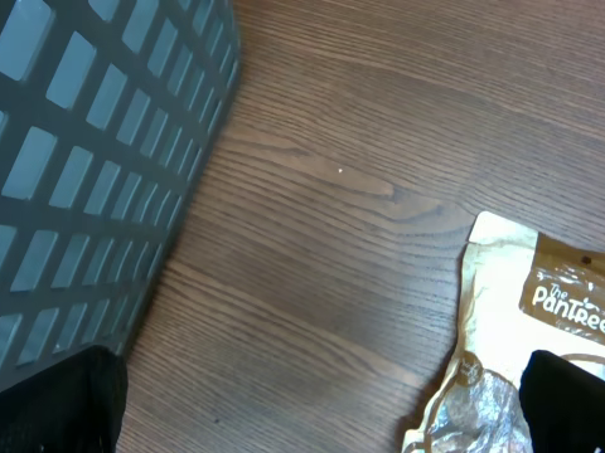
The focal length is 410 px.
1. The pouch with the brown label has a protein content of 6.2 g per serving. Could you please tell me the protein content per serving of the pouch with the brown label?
6.2 g per serving
2. Please verify whether the lens is less than 700 millimetres from the spot at pixel (532, 113). Yes or no?
Yes
3. Do you think the grey lattice basket at (49, 176) or the spot at pixel (281, 243) is closer to the camera?
The grey lattice basket at (49, 176)
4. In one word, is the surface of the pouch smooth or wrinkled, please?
Wrinkled
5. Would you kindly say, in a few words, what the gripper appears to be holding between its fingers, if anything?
Nothing, it appears empty
6. How much further from the camera does the wooden table at (416, 113) appear to be than the beige snack pouch at (577, 313) in mm?
About 54 millimetres
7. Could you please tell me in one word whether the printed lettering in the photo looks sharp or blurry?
Sharp
